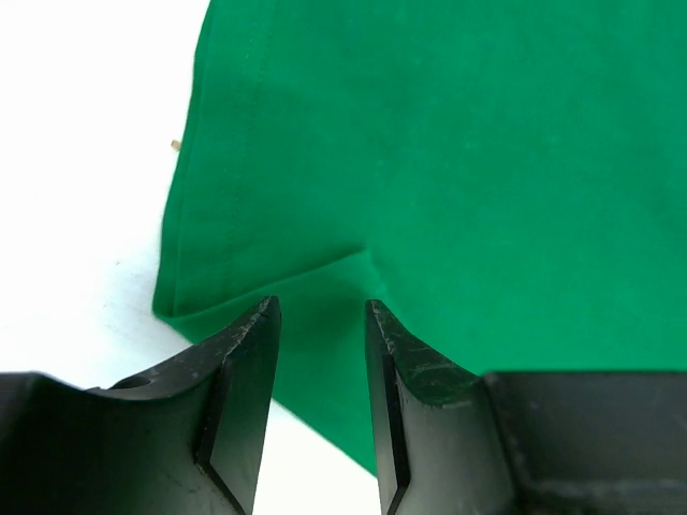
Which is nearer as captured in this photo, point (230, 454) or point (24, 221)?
point (230, 454)

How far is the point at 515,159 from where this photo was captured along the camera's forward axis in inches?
6.39

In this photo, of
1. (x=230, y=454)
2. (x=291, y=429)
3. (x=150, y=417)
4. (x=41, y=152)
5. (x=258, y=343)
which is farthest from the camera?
(x=291, y=429)

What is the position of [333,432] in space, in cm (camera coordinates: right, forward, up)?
(-0.1, 18.8, -7.7)

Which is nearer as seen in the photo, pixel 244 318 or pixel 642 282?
pixel 244 318

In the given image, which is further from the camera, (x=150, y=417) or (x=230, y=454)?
(x=230, y=454)

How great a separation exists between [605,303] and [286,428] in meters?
0.149

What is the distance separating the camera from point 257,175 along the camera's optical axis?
0.163 metres

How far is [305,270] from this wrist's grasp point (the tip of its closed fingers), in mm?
27

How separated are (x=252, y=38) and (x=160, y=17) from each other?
3.4 centimetres

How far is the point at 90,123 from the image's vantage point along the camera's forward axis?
0.522 feet

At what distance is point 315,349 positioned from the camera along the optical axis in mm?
179

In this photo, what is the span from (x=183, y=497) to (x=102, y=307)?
13.2 centimetres

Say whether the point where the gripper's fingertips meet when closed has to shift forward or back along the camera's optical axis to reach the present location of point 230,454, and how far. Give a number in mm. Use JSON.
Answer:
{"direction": "back", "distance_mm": 66}

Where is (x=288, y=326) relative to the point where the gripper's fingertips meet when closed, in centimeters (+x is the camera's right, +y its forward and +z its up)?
(-1.4, 2.6, -1.0)

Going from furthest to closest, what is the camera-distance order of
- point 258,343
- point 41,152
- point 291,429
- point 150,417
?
point 291,429, point 41,152, point 258,343, point 150,417

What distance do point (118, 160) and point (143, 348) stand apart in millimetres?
78

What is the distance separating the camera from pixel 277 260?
171 millimetres

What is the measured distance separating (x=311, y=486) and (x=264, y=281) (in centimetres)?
10.1

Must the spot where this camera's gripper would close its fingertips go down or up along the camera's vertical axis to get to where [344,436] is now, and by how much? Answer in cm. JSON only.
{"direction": "down", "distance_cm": 6.2}

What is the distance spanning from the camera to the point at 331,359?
18.0 centimetres

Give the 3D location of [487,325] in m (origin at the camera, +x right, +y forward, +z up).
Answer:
(0.065, 0.178, -0.027)

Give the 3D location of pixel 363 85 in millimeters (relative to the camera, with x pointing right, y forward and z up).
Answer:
(10, 156, 65)

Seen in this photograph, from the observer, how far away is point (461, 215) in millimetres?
167

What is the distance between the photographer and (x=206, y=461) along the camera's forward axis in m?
0.070

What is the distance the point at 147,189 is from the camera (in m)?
0.165

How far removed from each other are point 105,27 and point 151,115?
34 millimetres
